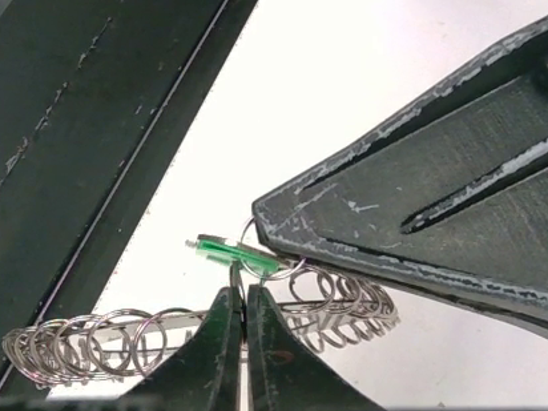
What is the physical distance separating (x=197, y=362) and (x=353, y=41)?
0.400m

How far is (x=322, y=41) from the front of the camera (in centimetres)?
45.0

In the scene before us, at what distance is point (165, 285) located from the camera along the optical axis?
365 millimetres

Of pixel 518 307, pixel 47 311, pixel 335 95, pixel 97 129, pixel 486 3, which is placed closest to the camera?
pixel 518 307

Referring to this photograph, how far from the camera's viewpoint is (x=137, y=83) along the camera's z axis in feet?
1.337

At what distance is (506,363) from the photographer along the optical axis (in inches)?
15.63

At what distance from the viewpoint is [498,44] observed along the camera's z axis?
0.404ft

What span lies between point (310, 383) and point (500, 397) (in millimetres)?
353

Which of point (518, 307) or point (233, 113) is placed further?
point (233, 113)

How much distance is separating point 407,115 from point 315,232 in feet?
0.110

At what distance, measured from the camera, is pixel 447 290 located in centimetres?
12.5

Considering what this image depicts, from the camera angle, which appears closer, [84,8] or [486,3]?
[84,8]

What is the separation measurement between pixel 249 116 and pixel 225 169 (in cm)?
4.5

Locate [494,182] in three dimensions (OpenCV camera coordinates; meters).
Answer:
(0.046, -0.005, 0.123)

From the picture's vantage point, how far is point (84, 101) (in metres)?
0.395

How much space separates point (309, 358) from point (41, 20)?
387 millimetres

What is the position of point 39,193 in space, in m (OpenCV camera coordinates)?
(-0.153, -0.008, 0.369)

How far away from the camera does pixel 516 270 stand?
122 mm

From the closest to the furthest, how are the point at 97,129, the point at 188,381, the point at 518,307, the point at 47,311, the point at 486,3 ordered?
the point at 188,381 < the point at 518,307 < the point at 47,311 < the point at 97,129 < the point at 486,3

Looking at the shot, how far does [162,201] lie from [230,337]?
284 millimetres

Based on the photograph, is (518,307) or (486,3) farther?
(486,3)

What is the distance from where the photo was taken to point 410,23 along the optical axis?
47.3 cm

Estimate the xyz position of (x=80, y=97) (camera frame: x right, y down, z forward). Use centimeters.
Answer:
(-13.4, -7.4, 39.5)
